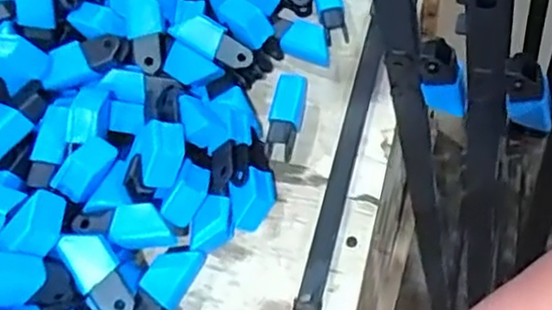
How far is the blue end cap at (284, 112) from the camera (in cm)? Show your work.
Edge pixels: (291, 73), (270, 157)
True size ≈ 8.6 cm
Apparent size = √((291 − 270)² + (157 − 73)²) = 87 px
Focal length ≈ 680 px
Distance = focal length × true size ÷ apparent size = 680 × 8.6 ÷ 87 = 67.2 cm
